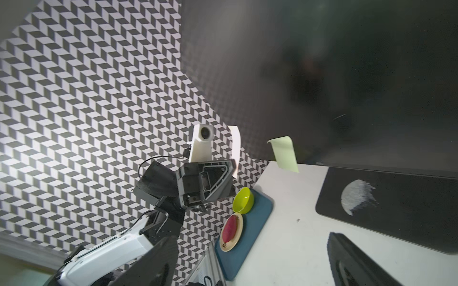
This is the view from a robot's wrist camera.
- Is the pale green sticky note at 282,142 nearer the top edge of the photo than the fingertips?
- Yes
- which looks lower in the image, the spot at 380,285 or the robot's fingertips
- The spot at 380,285
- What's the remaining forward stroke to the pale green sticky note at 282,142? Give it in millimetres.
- Approx. 221 mm
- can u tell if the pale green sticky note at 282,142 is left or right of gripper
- Right
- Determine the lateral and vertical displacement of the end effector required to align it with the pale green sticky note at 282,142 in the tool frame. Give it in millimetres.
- Right by 86 mm, then down by 42 mm
